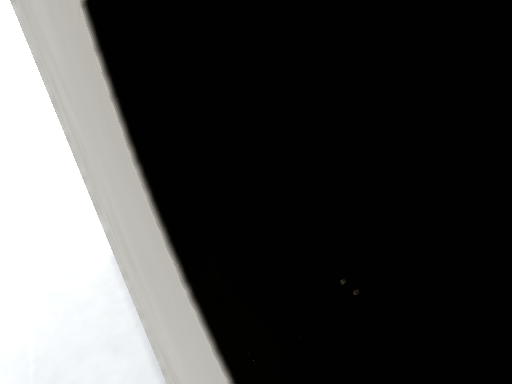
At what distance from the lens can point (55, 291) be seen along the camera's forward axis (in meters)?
2.14

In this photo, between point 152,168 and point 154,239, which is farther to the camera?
point 152,168

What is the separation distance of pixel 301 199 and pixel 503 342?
0.21m

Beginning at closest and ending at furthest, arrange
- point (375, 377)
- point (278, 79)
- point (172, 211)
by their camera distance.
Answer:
point (278, 79), point (375, 377), point (172, 211)

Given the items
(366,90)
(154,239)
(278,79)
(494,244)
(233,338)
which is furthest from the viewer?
(233,338)

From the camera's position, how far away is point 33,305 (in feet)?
6.72

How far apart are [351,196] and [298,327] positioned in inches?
11.45

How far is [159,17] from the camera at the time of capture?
0.55 m

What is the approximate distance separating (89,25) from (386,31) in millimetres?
1211

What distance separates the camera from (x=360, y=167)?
27.7cm

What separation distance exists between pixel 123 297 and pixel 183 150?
1668mm

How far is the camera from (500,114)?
0.579 ft

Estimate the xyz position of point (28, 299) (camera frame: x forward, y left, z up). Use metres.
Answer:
(2.101, 1.466, -0.693)

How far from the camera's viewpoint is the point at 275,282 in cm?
51.9

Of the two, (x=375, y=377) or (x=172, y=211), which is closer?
(x=375, y=377)

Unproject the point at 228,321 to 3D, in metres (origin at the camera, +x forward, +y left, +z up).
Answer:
(0.890, 0.075, -0.354)

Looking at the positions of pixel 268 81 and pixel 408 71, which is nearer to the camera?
pixel 408 71

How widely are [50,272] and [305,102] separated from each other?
2595mm

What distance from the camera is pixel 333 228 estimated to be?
0.34 metres

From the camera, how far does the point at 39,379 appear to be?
5.260 ft

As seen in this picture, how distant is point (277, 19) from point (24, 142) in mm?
6259

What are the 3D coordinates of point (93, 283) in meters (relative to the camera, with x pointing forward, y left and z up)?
(2.168, 1.081, -0.609)

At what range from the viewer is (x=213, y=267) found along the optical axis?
0.82 metres
